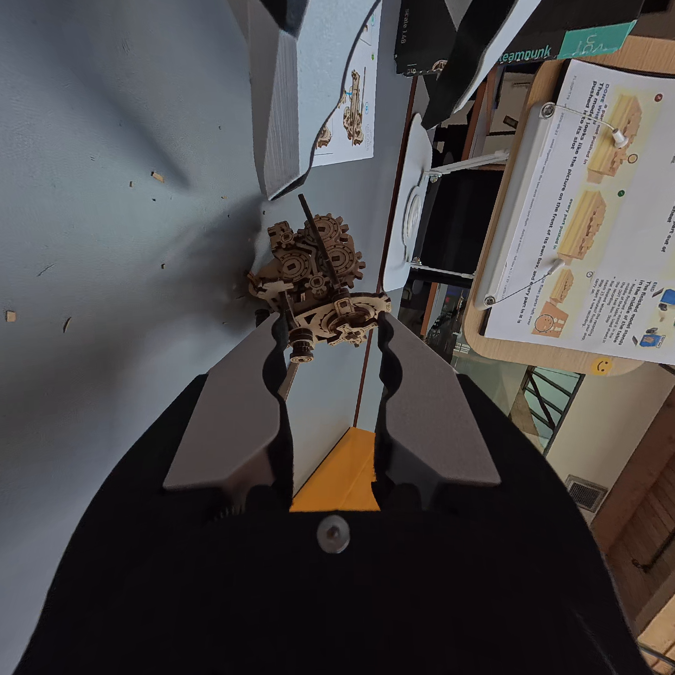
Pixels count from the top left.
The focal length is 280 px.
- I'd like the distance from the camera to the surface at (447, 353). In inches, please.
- 188.4 in
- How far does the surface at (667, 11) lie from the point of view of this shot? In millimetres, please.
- 2810 mm
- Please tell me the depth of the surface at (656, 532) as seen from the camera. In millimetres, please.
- 3172 mm
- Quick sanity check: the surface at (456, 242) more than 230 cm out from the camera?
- nope
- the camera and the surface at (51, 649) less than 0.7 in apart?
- nope
